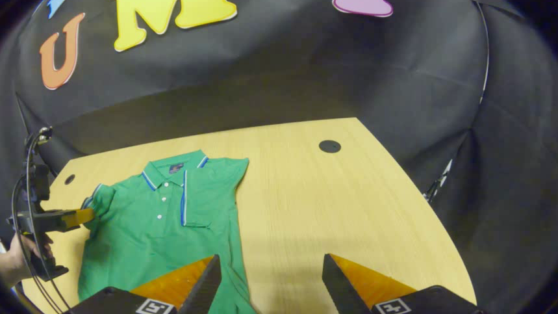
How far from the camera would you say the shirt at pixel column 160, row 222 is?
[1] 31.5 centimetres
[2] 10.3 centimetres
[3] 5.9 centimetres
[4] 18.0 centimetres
1
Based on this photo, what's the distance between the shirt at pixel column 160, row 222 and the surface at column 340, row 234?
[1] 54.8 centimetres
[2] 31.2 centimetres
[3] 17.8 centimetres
2
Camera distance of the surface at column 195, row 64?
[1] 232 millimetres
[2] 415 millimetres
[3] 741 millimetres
2
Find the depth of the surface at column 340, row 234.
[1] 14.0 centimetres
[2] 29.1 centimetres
2
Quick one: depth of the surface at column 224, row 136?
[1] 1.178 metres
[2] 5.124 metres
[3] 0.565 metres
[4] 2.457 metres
3
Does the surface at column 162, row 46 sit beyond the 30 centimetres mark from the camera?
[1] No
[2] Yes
2
